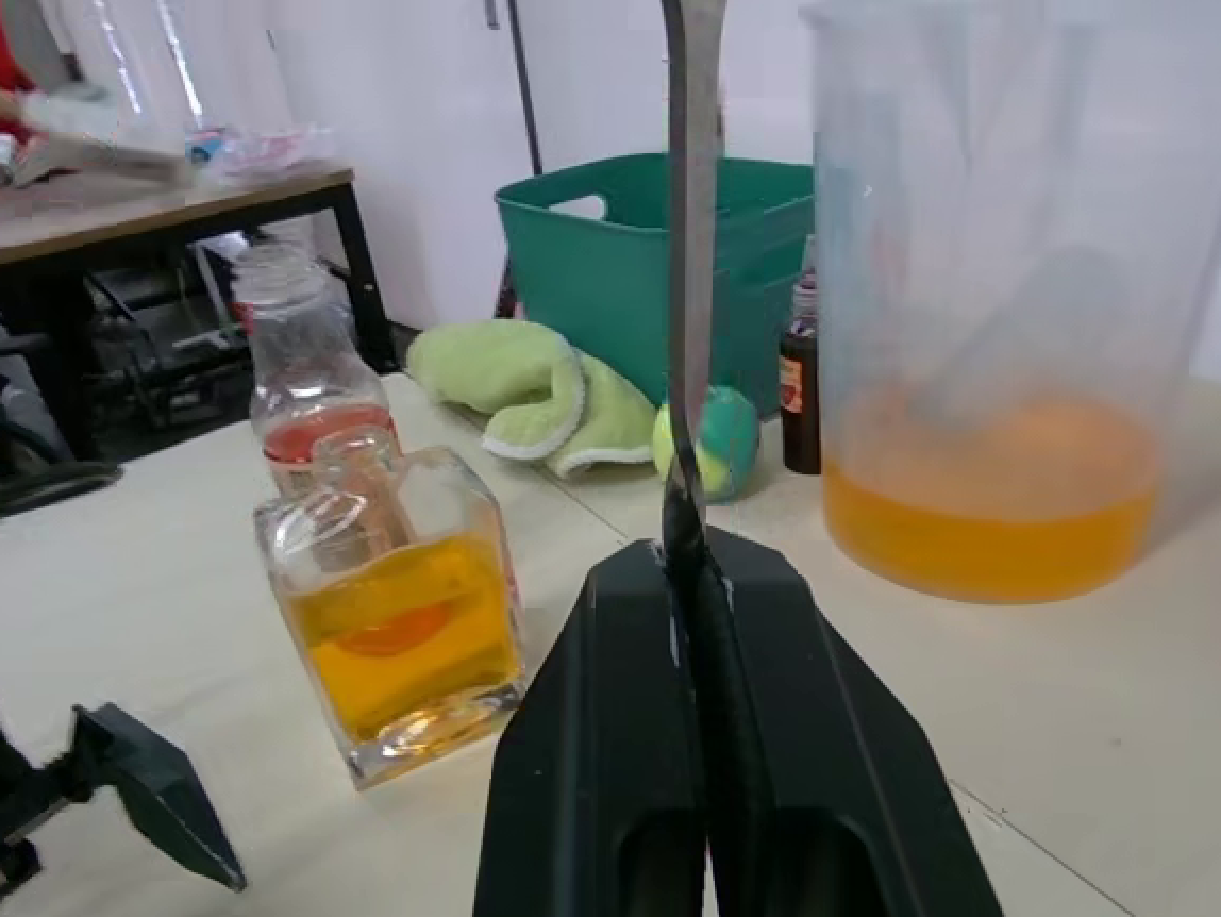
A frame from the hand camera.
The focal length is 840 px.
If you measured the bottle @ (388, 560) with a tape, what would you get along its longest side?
roughly 13.9 centimeters
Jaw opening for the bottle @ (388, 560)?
roughly 8.6 centimeters
